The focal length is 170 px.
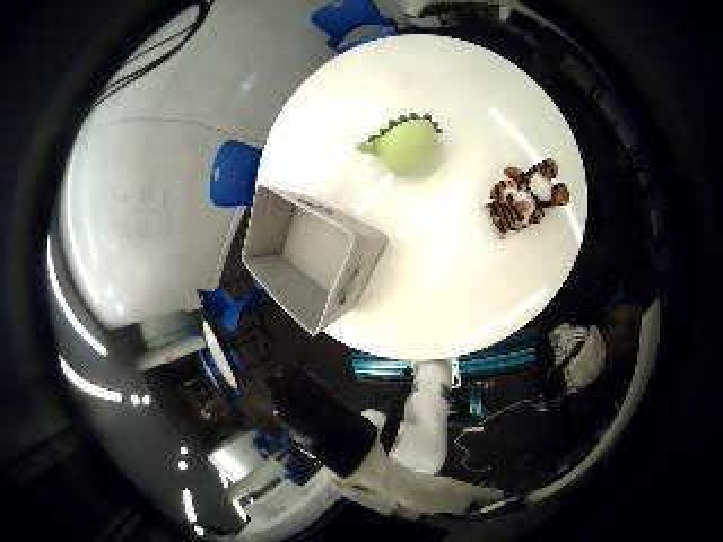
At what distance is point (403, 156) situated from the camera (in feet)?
0.89

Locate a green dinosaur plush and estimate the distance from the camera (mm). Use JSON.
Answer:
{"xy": [407, 145], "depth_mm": 254}

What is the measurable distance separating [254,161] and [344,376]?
2083 millimetres

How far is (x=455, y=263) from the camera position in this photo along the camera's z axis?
333 mm

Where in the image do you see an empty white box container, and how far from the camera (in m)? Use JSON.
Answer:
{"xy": [355, 272], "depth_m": 0.328}

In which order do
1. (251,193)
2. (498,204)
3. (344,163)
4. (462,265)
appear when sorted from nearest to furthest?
(498,204), (462,265), (344,163), (251,193)

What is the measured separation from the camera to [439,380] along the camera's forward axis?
1.049 feet

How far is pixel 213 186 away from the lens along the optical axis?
793mm

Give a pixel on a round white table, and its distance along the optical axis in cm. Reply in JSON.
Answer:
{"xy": [453, 265], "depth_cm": 33.6}

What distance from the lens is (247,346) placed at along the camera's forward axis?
269.0 cm

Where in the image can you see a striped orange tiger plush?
(525, 197)

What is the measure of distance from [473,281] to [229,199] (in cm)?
126.3

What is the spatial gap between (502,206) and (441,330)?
295mm

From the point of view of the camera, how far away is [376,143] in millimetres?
277

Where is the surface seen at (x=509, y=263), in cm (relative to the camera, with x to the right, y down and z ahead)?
(30.6, -0.8, 27.5)

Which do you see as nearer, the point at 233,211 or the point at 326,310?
the point at 326,310

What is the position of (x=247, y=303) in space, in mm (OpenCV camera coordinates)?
(-635, 207, 838)

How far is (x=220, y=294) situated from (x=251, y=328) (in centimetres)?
86.2

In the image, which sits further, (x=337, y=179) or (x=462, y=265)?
(x=337, y=179)

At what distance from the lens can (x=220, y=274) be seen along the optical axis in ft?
8.91

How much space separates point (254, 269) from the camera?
43.3 cm
